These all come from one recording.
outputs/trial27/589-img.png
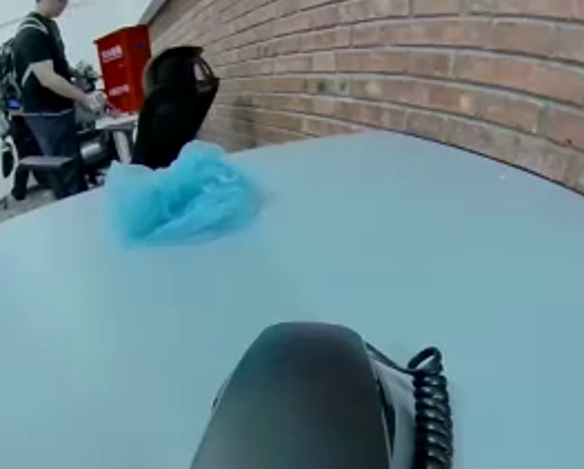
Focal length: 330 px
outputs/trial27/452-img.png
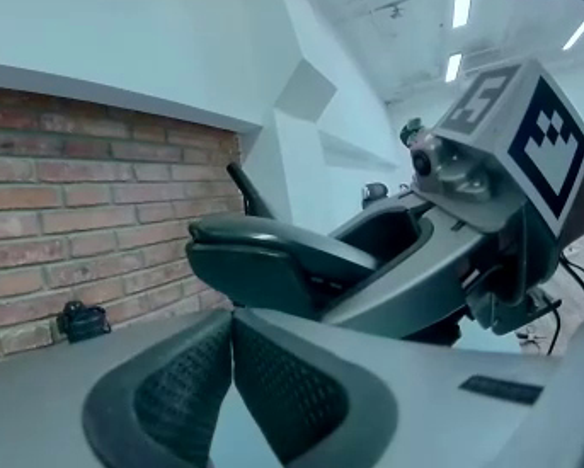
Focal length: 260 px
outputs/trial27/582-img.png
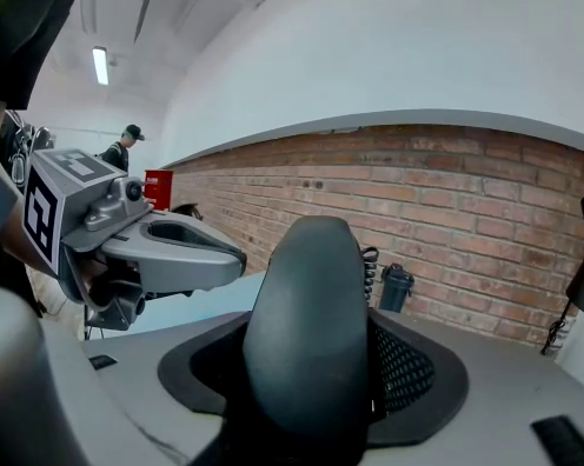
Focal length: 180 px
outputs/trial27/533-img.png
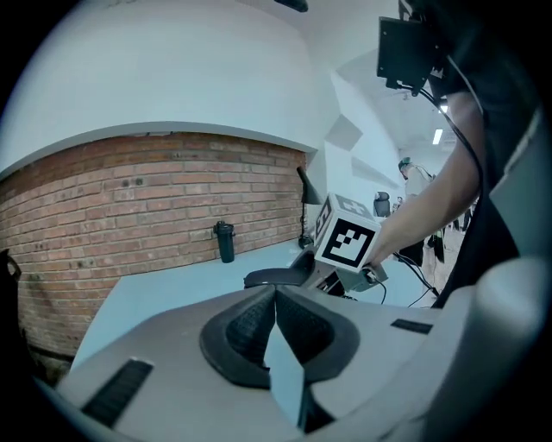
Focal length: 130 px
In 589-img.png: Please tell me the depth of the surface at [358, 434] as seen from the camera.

8.4 cm

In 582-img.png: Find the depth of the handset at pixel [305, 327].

7.6 cm

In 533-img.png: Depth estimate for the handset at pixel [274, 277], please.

21.6 cm

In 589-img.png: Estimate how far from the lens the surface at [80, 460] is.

11.2 cm

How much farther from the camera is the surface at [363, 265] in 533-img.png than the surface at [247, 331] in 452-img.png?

7.8 cm

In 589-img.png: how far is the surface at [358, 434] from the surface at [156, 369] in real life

12.3 cm

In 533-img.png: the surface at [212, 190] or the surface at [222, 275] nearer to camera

The surface at [222, 275]

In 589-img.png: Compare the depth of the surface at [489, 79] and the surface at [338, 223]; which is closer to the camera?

The surface at [338, 223]

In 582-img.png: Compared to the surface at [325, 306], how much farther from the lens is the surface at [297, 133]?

63.9 cm

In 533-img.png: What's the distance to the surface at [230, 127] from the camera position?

51.2 cm

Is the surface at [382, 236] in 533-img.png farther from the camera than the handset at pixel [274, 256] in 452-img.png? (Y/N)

Y

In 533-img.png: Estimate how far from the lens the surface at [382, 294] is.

32.9 cm

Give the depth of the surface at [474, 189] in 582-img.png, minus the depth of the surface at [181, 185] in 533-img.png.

-18.7 cm

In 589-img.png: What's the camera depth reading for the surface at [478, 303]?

20.0 cm

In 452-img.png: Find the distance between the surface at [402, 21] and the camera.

244.1 cm

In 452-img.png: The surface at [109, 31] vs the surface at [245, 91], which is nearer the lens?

The surface at [109, 31]

